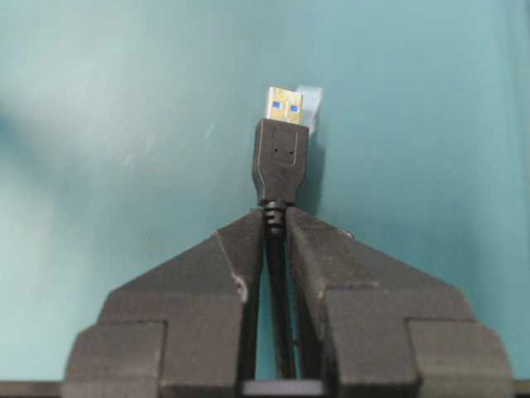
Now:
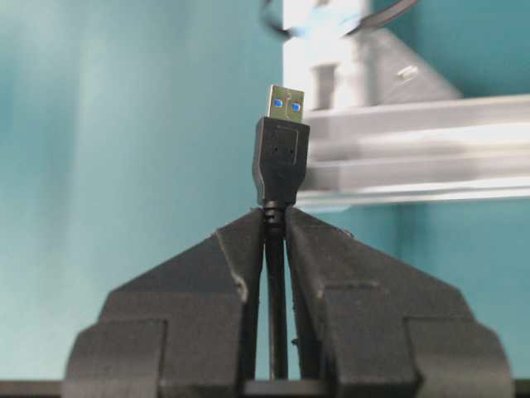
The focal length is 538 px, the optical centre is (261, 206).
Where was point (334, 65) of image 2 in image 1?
out of view
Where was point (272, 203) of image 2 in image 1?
moved
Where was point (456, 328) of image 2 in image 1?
on the gripper
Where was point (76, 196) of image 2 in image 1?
out of view
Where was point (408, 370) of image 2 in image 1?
on the gripper
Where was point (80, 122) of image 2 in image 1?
out of view
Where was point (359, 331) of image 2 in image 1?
on the gripper
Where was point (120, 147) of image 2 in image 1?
out of view
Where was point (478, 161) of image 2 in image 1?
out of view
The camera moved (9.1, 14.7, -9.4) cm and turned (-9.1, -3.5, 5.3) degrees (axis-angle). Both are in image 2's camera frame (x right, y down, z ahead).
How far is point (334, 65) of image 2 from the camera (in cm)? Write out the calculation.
Match in image 1: out of view, so can't triangulate
Depth: about 19.4 cm
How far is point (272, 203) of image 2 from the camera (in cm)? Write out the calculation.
Match in image 1: it moved, so can't triangulate
Depth: about 16.0 cm
